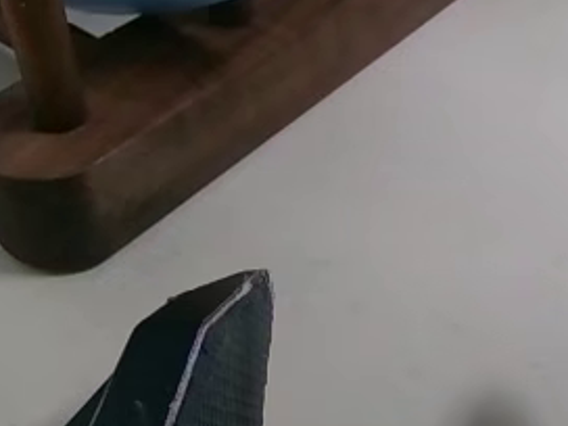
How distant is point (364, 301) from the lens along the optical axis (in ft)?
0.433

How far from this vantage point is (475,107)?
0.549 ft

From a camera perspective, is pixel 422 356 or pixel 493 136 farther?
pixel 493 136

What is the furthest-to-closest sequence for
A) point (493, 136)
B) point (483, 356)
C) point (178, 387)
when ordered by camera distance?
point (493, 136) → point (483, 356) → point (178, 387)

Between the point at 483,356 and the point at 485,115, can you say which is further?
the point at 485,115

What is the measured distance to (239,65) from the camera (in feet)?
0.471

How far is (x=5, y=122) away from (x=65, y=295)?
2.8cm

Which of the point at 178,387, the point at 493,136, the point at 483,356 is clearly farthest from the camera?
the point at 493,136

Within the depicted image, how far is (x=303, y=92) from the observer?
161 mm

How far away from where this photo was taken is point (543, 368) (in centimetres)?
12.2

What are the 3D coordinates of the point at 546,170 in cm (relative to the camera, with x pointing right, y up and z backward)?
(5.0, 0.8, -15.4)

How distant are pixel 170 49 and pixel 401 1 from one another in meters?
0.055

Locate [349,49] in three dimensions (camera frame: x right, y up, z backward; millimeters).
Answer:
(14, 33, -167)

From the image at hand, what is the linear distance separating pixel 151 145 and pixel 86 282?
0.080 feet

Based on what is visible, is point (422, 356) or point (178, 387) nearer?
point (178, 387)

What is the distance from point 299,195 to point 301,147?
0.013m

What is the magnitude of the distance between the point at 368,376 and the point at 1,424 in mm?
51

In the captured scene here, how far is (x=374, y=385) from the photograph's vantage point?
0.394 feet

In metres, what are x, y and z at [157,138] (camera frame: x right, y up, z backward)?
(-0.019, 0.012, -0.134)

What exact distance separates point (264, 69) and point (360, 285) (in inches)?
1.66

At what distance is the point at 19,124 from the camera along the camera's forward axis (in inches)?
5.13

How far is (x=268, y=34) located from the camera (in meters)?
0.150

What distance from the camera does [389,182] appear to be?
0.499 ft
